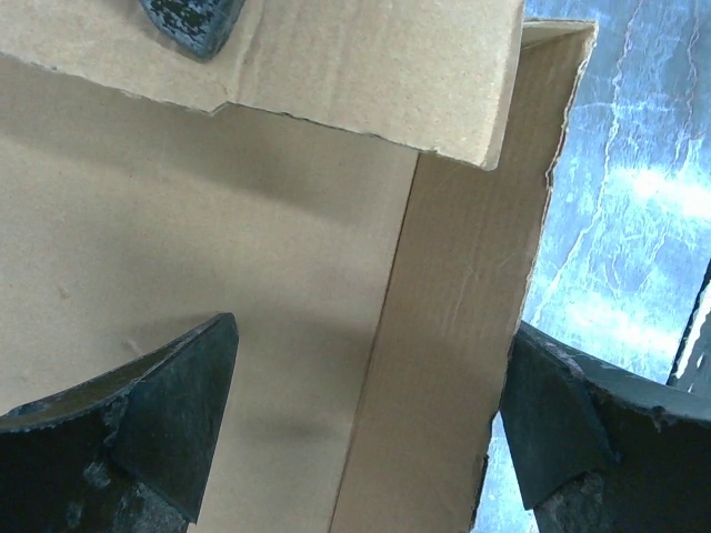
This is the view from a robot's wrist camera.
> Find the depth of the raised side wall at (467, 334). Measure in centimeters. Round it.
Approximately 13cm.
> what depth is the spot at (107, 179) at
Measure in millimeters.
About 143mm.
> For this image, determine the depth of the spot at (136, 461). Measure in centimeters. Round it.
Its depth is about 8cm.
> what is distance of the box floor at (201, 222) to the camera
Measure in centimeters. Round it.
15cm.
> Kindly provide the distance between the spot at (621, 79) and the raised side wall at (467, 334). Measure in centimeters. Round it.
My estimate is 14cm.
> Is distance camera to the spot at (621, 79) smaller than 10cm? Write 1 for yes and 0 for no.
0
